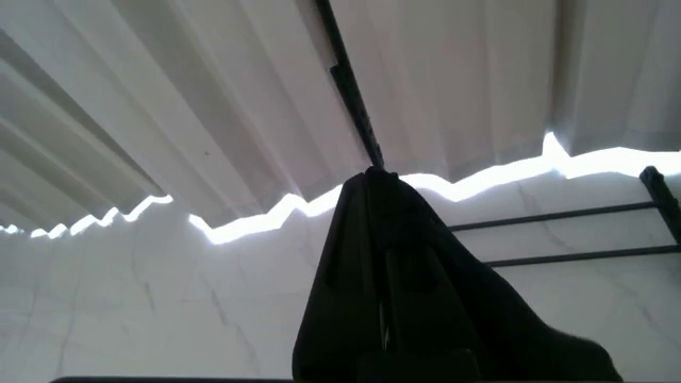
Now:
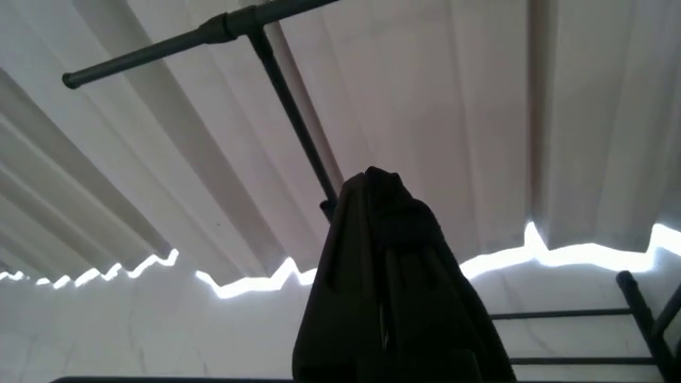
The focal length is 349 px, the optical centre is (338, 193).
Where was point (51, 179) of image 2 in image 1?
[27, 111]
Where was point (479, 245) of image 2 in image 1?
[493, 154]
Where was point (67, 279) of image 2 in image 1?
[63, 228]
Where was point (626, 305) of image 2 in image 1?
[650, 199]
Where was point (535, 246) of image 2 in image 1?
[554, 155]
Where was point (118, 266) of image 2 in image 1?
[114, 210]
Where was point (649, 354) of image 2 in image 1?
[674, 243]
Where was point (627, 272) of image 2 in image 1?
[652, 168]
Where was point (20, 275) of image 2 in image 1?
[14, 228]
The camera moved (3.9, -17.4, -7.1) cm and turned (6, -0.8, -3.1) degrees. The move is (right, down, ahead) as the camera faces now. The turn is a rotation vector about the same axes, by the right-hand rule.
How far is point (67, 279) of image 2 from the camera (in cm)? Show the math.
Match in image 1: (63, 228)
Lens distortion: small
Corrected for the turn = (63, 228) rotated by (-6, 0.8, 3.1) degrees = (65, 250)
Parallax in y = 250 - 279 = -29 px
Pixels from centre = 250 - 193 = 57 px
Depth = (focal length * move down - pixels from centre * move ahead) / parallax = (349 * (-17.4) - 57 * (-7.1)) / (-29) = (-6072.6 - (-404.7)) / (-29) = -5667.9 / (-29) = 195.4 cm
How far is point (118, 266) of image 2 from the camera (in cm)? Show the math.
Match in image 1: (114, 210)
Lens distortion: small
Corrected for the turn = (114, 210) rotated by (-6, 0.8, 3.1) degrees = (117, 235)
Parallax in y = 235 - 266 = -31 px
Pixels from centre = 235 - 193 = 42 px
Depth = (focal length * move down - pixels from centre * move ahead) / parallax = (349 * (-17.4) - 42 * (-7.1)) / (-31) = (-6072.6 - (-298.2)) / (-31) = -5774.4 / (-31) = 186.3 cm
